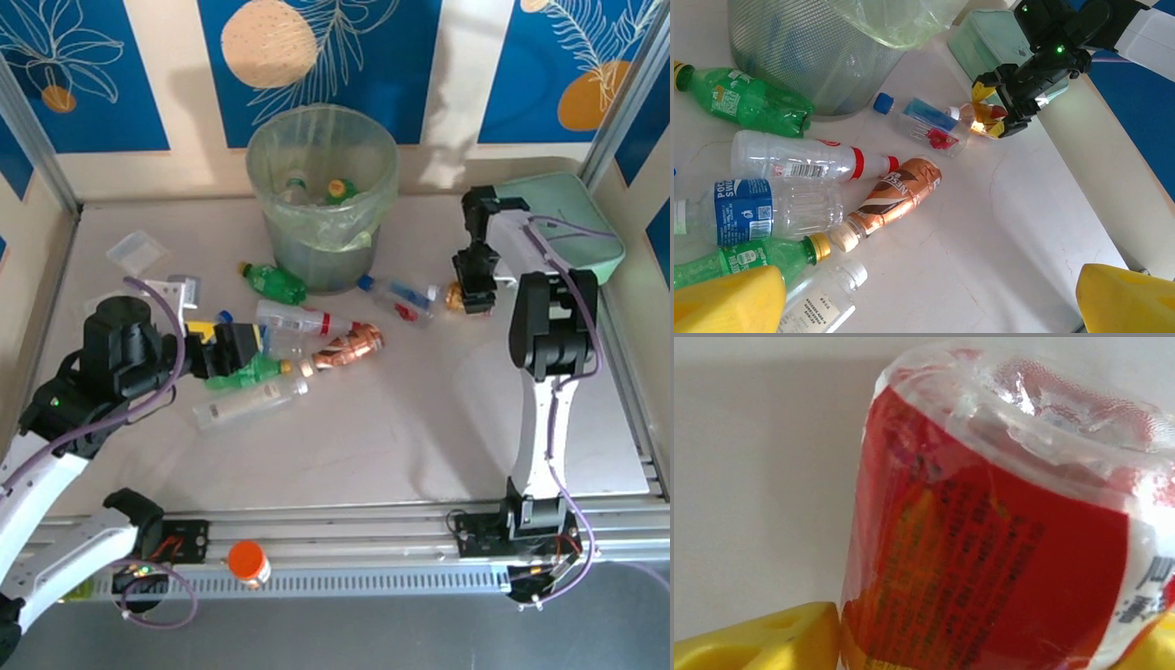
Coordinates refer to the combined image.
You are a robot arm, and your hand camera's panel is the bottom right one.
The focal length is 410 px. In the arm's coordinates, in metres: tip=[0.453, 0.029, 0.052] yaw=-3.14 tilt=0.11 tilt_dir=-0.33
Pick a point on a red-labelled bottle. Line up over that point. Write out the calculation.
Red-labelled bottle: at (993, 561)
Spot straight below the gripper: (975, 624)
Gap right in the image ≈ 0.004 m
Gap up in the image ≈ 0.036 m
Image right, in the arm's axes = (cos(yaw), sin(yaw)) = (cos(-3.14), sin(-3.14)) = (-1.000, -0.002)
Image up, in the arm's axes = (-sin(yaw), cos(yaw)) = (0.002, -1.000)
Move = gap right × image right + gap up × image up = 0.004 × (-1.000, -0.002) + 0.036 × (0.002, -1.000) = (-0.004, -0.036) m
Target = tip + move = (0.453, 0.029) + (-0.004, -0.036) = (0.449, -0.007) m
Length of the move = √((-0.004)² + (-0.036)²) = 0.036 m
Already lined up (within 0.02 m)? 0.036 ≥ 0.02, so no
